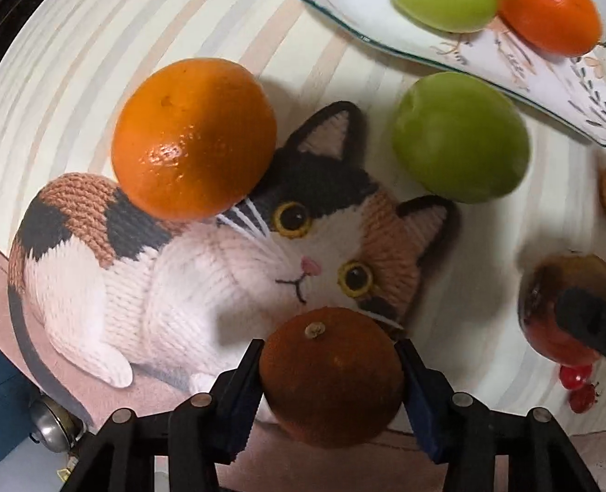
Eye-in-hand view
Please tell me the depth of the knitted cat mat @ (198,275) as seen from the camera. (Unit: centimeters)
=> 12
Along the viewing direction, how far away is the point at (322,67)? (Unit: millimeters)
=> 124
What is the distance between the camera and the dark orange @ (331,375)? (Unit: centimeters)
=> 8
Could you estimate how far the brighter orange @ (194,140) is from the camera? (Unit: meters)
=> 0.08
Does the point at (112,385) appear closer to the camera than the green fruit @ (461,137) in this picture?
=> No
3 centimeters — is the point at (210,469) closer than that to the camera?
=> No
